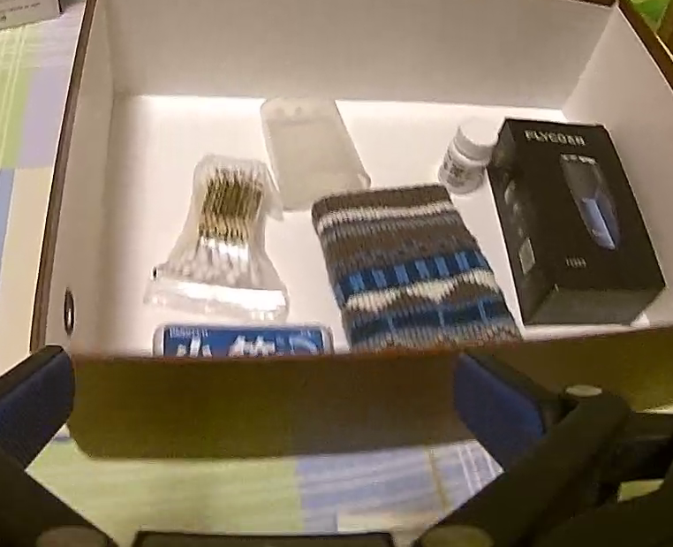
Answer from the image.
**Question:** What is the depth value of the pouch at pixel column 412, row 266 in inches? Roughly is fine. Just the number.
**Answer:** 14

**Question:** Please compute the straight-line distance between the cotton swab bag at pixel column 222, row 244 and pixel column 192, row 373. [inches] Roughly is fine. Just the number.
**Answer:** 6

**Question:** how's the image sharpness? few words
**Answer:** a bit soft and blurry

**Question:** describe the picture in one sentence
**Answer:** A gripper's two fingers are at the near side of a white-lined box holding a bag of cotton swabs, a translucent flat case, a patterned knit item, a small white bottle, a black product box and a blue item with white characters, all on a checked cloth.

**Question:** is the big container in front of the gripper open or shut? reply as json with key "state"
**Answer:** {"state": "open"}

